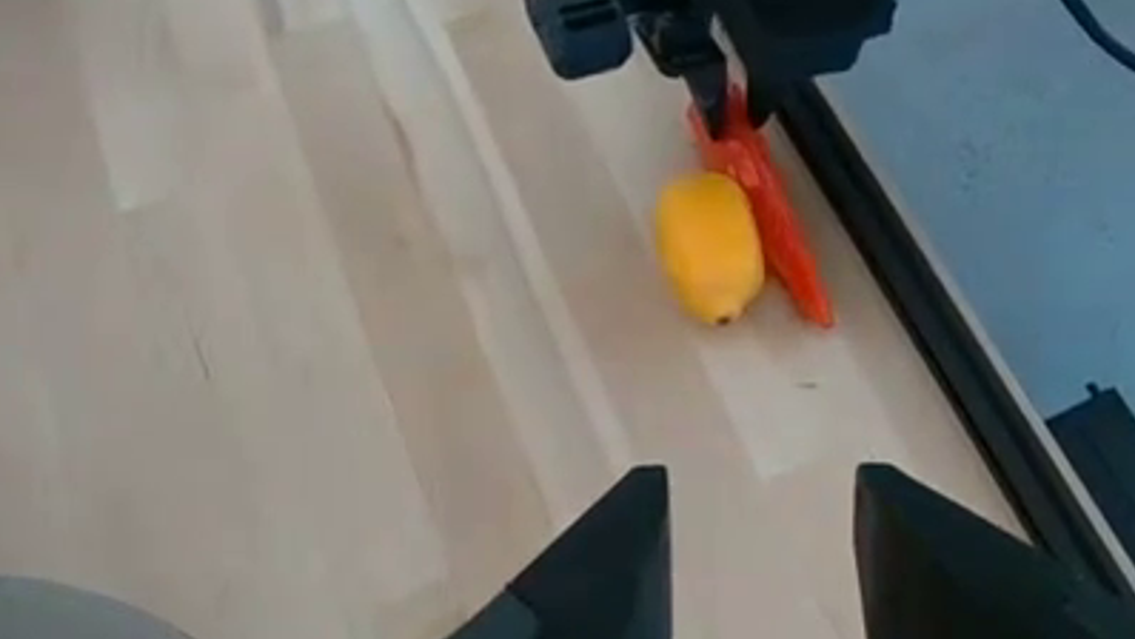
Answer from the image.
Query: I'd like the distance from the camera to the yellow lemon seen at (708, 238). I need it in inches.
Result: approx. 16.7 inches
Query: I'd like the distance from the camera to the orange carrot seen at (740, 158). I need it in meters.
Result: approx. 0.459 meters
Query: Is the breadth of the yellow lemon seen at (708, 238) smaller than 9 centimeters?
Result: yes
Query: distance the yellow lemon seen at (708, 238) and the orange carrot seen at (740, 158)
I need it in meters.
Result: approx. 0.059 meters
